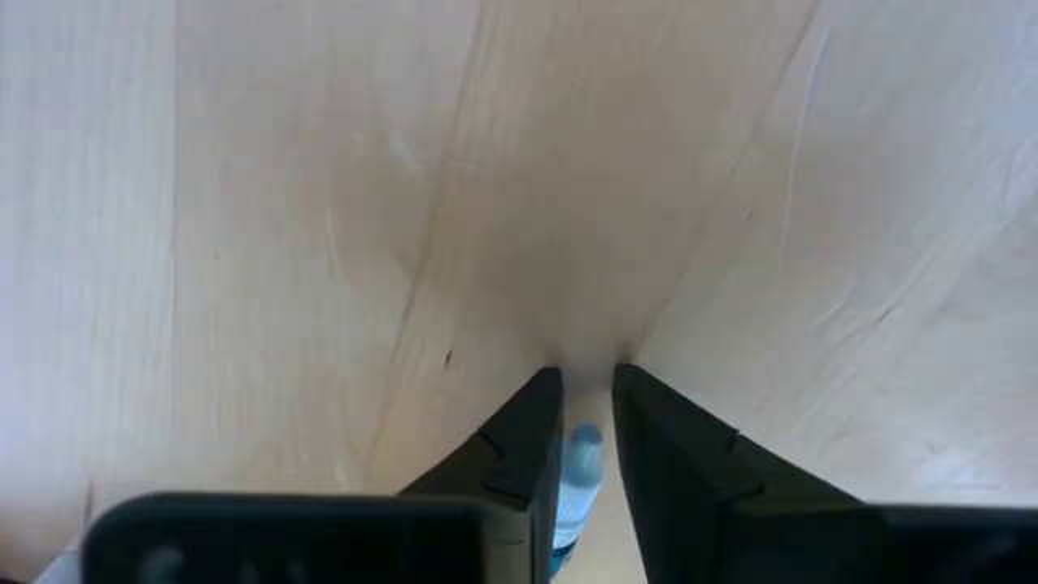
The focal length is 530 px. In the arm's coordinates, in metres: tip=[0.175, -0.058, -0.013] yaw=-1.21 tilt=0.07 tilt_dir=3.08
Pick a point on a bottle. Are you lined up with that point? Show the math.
Bottle: at (581, 448)
Where the gripper would land: (572, 385)
Gap right in the image ~ 0.002 m
Gap up in the image ~ -0.017 m
Image right, in the arm's axes = (cos(yaw), sin(yaw)) = (cos(-1.21), sin(-1.21)) = (0.353, -0.936)
Image up, in the arm's axes = (-sin(yaw), cos(yaw)) = (0.936, 0.353)
Move = gap right * image right + gap up * image up = 0.002 * (0.353, -0.936) + (-0.017) * (0.936, 0.353) = (-0.015, -0.008) m
Goal = tip + move = (0.175, -0.058) + (-0.015, -0.008) = (0.160, -0.066) m
Distance to move = sqrt((-0.015)**2 + (-0.008)**2) = 0.017 m
Lined up (within 0.02 m)? 0.017 < 0.02, so yes
